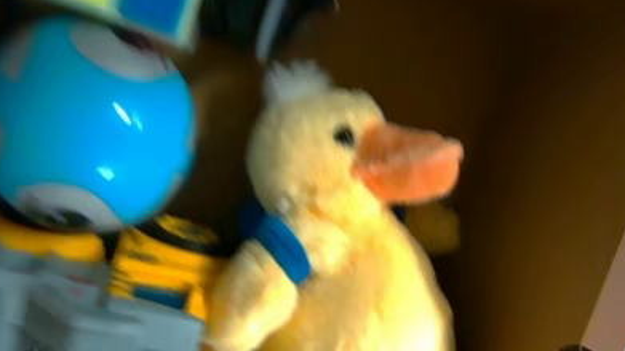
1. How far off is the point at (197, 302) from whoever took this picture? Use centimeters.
I'd estimate 14.9 centimeters.
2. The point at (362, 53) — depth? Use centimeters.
It's 20.4 centimeters away.
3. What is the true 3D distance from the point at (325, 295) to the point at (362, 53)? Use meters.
Roughly 0.097 meters in a straight line.
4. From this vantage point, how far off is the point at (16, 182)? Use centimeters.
About 12.9 centimeters.
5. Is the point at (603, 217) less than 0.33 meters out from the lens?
yes
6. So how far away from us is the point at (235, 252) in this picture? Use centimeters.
16.2 centimeters or so.
